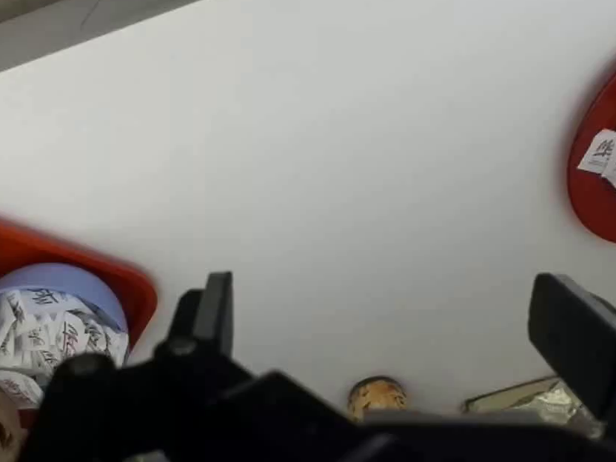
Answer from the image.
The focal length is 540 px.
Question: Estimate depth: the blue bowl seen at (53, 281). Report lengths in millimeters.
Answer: Approx. 465 mm

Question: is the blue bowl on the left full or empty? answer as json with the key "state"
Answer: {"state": "full"}

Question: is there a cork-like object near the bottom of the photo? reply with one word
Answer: yes

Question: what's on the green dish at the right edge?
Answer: the dish at the right edge is red, not green, and it has small white packets with dark writing on it.

